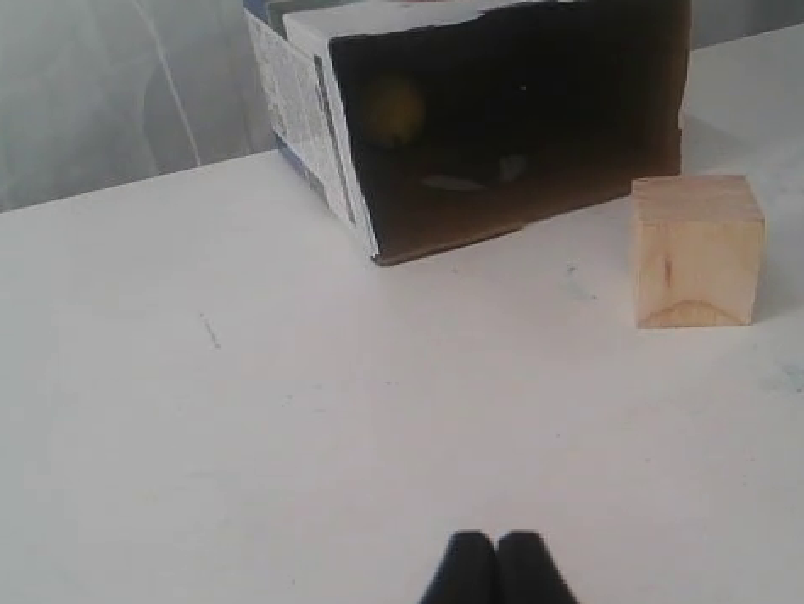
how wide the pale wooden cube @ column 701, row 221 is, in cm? 6.4 cm
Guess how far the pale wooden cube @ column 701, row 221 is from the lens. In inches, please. 16.2 in
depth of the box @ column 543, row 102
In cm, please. 53.2 cm
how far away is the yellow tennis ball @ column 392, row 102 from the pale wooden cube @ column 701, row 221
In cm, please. 18.7 cm
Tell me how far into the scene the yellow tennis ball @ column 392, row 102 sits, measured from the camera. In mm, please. 473 mm
